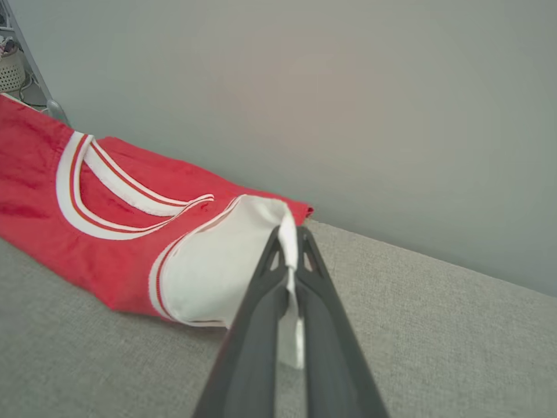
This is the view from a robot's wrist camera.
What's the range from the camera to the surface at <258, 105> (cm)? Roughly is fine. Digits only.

43

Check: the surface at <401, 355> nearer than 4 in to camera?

no

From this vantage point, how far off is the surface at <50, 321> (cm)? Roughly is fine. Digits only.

20

